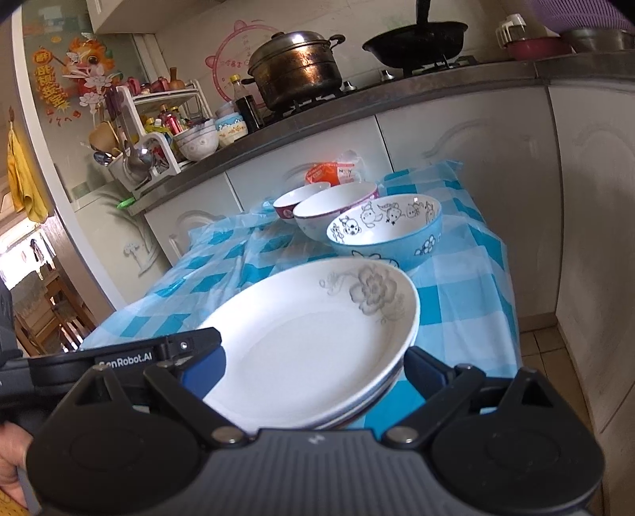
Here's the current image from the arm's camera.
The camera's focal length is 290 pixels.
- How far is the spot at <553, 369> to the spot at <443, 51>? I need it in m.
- Approximately 0.874 m.
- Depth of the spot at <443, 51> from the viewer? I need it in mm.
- Approximately 518 mm.
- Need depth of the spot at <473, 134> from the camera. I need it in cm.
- Approximately 47.9 cm.
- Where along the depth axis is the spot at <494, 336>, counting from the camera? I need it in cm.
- Approximately 18.2 cm.
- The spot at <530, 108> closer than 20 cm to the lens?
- No.
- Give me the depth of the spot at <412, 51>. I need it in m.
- Approximately 0.542 m.
